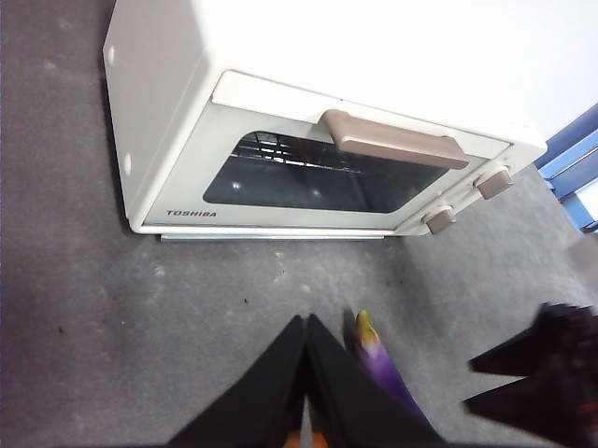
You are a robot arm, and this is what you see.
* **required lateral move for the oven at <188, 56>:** left
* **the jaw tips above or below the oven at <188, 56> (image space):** below
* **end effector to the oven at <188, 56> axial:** 151 millimetres
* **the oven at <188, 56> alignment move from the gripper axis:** left by 67 millimetres and up by 76 millimetres
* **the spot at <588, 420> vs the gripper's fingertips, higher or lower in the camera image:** lower
